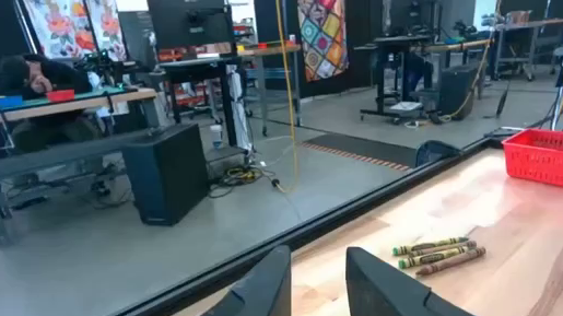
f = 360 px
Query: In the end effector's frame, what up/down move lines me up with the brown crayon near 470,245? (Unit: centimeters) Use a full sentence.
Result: For the arm to point straight at the brown crayon near 470,245, its up/down shift in gripper coordinates is 12.7 centimetres down.
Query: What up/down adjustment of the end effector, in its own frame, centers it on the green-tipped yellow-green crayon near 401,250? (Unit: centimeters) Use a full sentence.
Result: The gripper's vertical error to the green-tipped yellow-green crayon near 401,250, expressed in its own frame, is 13.4 centimetres down.
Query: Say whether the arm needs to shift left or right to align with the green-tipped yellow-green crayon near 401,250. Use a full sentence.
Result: To bring the tool in line with the green-tipped yellow-green crayon near 401,250, nudge it right.
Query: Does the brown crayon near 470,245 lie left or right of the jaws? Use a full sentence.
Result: Measured against the claw, the brown crayon near 470,245 lies right.
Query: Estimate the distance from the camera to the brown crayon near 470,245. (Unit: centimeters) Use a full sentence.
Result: From the look of it, the brown crayon near 470,245 is 39.4 centimetres from the camera.
